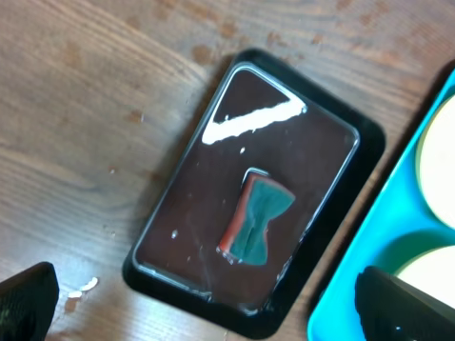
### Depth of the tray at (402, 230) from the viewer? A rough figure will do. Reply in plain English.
39 cm.

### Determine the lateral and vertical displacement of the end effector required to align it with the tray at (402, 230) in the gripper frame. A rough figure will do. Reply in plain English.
It's 24 cm to the right and 17 cm down in the gripper's frame.

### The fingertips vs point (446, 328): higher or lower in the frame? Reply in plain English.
The fingertips are higher in the frame.

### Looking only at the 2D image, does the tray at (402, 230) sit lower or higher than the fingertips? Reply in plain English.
In the 2D image, the tray at (402, 230) appears higher than the fingertips.

